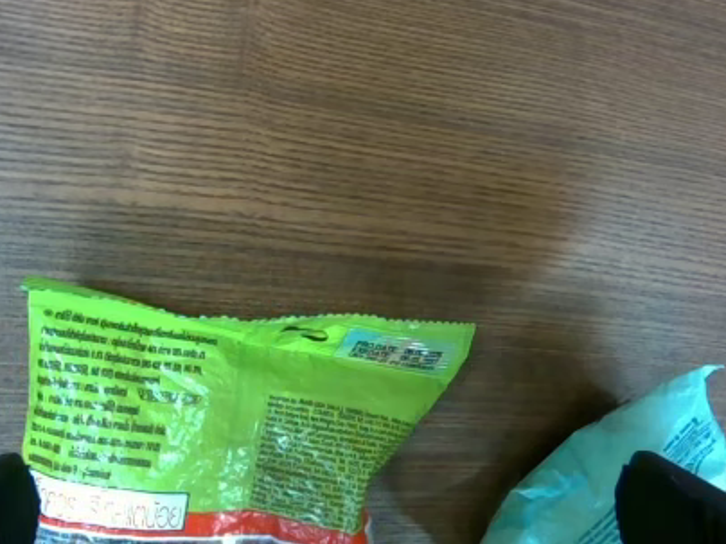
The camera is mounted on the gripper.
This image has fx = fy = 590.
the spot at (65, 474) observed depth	165 millimetres.
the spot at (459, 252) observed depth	233 millimetres.
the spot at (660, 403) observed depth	221 millimetres.
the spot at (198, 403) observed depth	176 millimetres.
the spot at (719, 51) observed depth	267 millimetres.
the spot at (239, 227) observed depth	207 millimetres.
